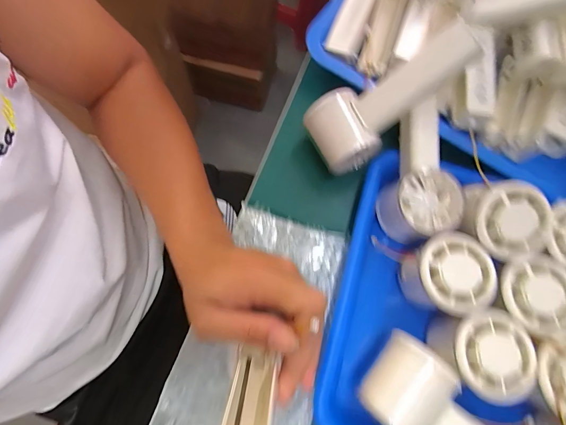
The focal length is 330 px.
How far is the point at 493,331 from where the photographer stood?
0.24 metres

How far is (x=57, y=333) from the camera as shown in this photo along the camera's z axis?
0.27 meters

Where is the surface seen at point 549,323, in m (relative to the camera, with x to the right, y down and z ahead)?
(0.197, 0.082, 0.243)

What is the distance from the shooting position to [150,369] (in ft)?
1.54

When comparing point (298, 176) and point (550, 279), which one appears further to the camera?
point (298, 176)

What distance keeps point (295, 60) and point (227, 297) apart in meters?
1.13

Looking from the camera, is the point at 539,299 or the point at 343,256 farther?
the point at 343,256

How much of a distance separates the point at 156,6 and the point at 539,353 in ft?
3.41

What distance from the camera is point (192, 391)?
0.27 metres

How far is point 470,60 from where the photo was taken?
9.83 inches

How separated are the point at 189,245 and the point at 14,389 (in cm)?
21.3

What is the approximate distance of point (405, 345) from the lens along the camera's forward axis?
0.808ft

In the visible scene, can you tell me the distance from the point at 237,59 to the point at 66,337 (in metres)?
0.88

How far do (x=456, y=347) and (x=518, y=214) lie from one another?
10.9 cm

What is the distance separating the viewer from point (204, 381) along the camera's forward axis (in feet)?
0.90

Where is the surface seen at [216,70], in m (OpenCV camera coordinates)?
(-0.207, -0.440, 1.020)

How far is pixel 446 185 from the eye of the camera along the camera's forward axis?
272mm

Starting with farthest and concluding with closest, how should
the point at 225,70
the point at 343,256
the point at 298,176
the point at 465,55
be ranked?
the point at 225,70 > the point at 298,176 > the point at 343,256 > the point at 465,55

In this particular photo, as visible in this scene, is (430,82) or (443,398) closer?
(443,398)

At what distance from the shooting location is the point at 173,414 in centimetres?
26.9

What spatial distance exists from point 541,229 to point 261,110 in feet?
3.23

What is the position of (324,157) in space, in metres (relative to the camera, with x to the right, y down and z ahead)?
(0.040, -0.053, 0.318)

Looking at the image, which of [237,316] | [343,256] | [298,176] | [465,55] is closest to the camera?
[237,316]
